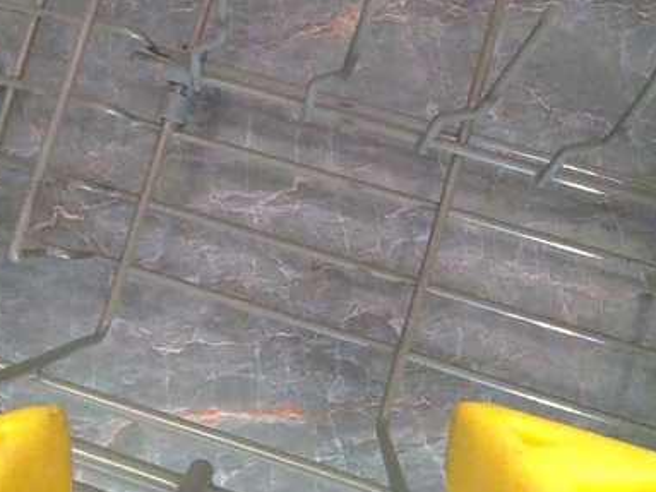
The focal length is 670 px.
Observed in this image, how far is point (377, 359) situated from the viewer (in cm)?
28.4

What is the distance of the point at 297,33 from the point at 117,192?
105mm

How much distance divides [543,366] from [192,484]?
0.182 meters

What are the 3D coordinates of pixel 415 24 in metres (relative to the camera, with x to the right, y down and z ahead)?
(0.037, -0.095, 0.286)

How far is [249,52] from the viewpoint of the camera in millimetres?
285

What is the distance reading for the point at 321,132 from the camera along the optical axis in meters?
0.285

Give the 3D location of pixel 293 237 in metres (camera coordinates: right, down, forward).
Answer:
(-0.015, -0.004, 0.284)

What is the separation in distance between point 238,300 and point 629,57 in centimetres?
19.2

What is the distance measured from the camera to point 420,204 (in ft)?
0.936

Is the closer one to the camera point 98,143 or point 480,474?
point 480,474

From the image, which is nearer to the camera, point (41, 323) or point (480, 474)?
point (480, 474)

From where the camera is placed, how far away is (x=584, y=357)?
0.285 m

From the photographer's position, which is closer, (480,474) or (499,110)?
(480,474)

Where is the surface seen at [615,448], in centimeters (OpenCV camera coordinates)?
(3.3, 2.3, 8.3)

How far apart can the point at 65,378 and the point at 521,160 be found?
213 millimetres

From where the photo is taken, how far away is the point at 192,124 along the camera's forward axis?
0.284 meters

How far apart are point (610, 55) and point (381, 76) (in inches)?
3.77

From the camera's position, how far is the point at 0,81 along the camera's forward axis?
0.929ft

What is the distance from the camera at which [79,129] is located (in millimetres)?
284

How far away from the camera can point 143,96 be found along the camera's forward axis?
284mm

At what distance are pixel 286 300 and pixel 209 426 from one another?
0.200 feet
